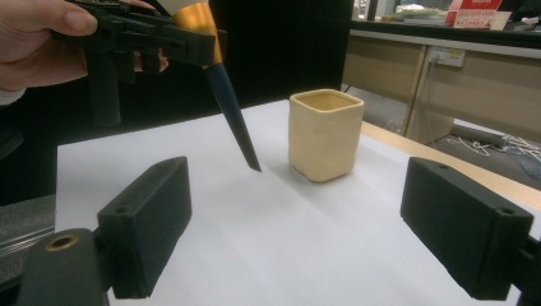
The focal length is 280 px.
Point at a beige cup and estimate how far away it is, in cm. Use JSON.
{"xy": [313, 124], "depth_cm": 34.9}
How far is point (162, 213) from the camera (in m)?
0.08
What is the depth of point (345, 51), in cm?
137.7
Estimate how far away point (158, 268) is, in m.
0.08
